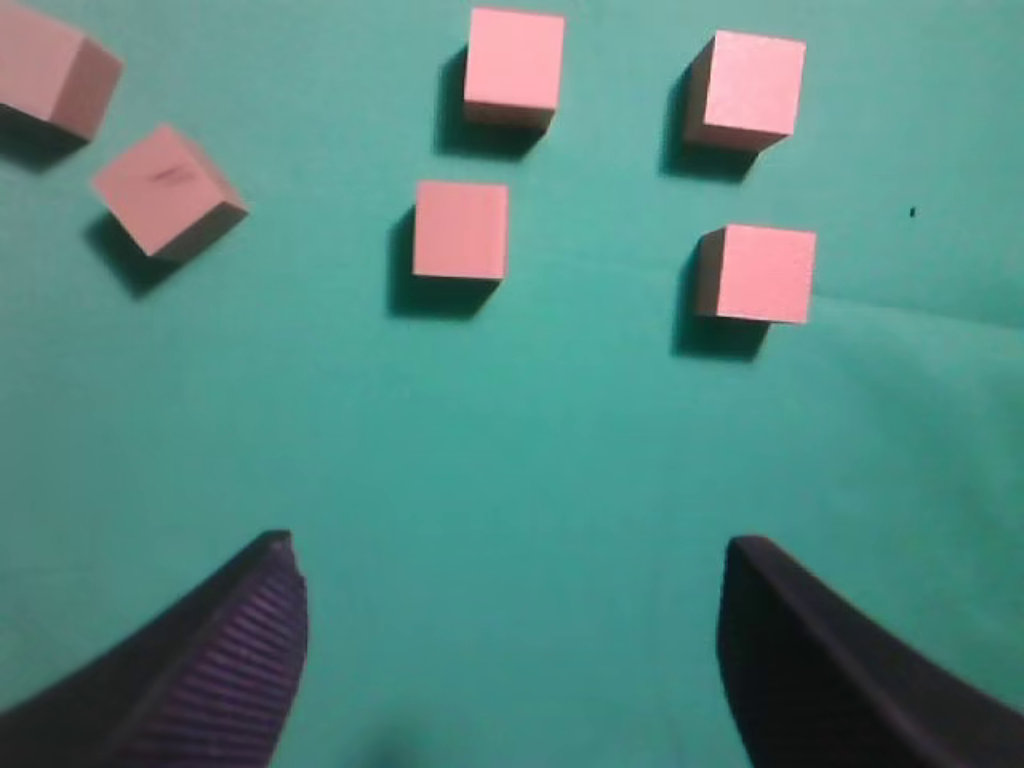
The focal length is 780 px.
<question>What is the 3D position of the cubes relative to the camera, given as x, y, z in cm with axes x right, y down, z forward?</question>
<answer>(-1.8, -4.0, 25.2)</answer>
